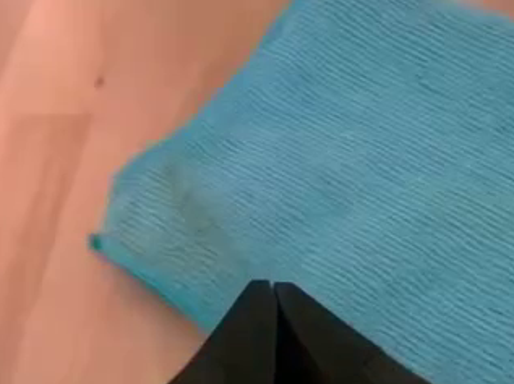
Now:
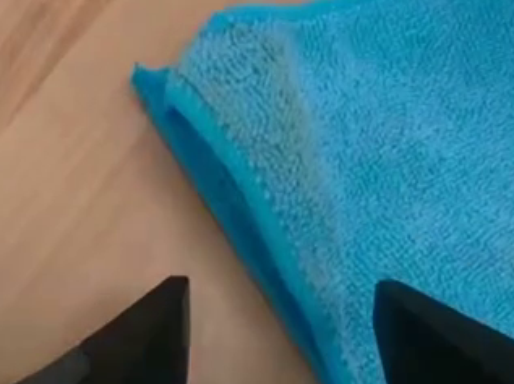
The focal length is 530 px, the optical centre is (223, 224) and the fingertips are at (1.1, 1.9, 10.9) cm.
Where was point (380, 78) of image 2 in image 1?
[275, 134]
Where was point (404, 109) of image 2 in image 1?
[306, 149]
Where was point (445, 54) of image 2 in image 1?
[323, 79]
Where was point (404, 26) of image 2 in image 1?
[277, 84]
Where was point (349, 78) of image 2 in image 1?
[249, 150]
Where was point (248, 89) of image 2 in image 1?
[150, 219]
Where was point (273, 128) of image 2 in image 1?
[175, 238]
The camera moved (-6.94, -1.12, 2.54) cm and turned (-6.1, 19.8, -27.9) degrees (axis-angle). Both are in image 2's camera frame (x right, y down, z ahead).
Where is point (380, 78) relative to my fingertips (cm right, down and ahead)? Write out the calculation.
Same point in image 1: (275, 134)
Lens distortion: small
Corrected for the turn = (275, 134) rotated by (6.1, -19.8, 27.9) degrees = (148, 66)
Shift in x = 148 - 380 = -232 px
Pixels from centre = 148 - 223 = -75 px
Depth = (focal length * move right - pixels from centre * move ahead) / shift = (530 * (-6.94) - (-75) * 2.54) / (-232) = (-3678.2 - (-190.5)) / (-232) = -3487.7 / (-232) = 15.0 cm
Right of the camera = (x - centre x) * depth / focal length = (380 - 223) * 15.0 / 530 = 4.4 cm
Down from the camera = (y - centre y) * depth / focal length = (78 - 224) * 15.0 / 530 = -4.1 cm
From the fingertips = (right, down, depth) - fingertips = (4.4, -4.1, 15.0) - (1.1, 1.9, 10.9) = (3.3, -6.0, 4.1) cm
Between the fingers? no
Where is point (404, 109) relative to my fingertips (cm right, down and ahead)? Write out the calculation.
Same point in image 1: (306, 149)
Lens distortion: small
Corrected for the turn = (306, 149) rotated by (6.1, -19.8, 27.9) degrees = (168, 97)
Shift in x = 168 - 404 = -236 px
Pixels from centre = 168 - 223 = -55 px
Depth = (focal length * move right - pixels from centre * move ahead) / shift = (530 * (-6.94) - (-55) * 2.54) / (-236) = (-3678.2 - (-139.7)) / (-236) = -3538.5 / (-236) = 15.0 cm
Right of the camera = (x - centre x) * depth / focal length = (404 - 223) * 15.0 / 530 = 5.1 cm
Down from the camera = (y - centre y) * depth / focal length = (109 - 224) * 15.0 / 530 = -3.3 cm
From the fingertips = (right, down, depth) - fingertips = (5.1, -3.3, 15.0) - (1.1, 1.9, 10.9) = (4.0, -5.2, 4.1) cm
Between the fingers? no
